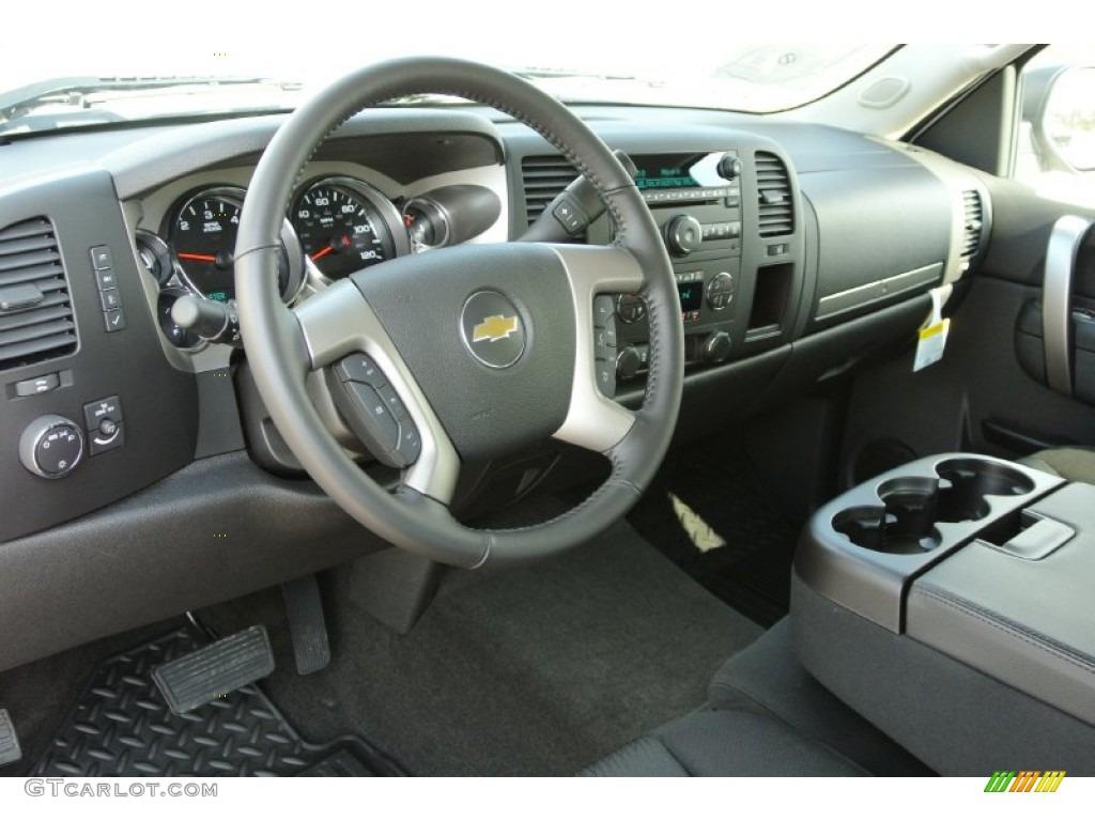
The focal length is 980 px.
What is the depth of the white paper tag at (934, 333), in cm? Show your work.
Endpoints: (941, 286), (927, 367)
True size ≈ 21.4 cm
Size in the image = √((941 - 927)² + (367 - 286)²) = 82 px
Distance = focal length × true size / size in the image = 980 × 21.4 / 82 = 255.8 cm
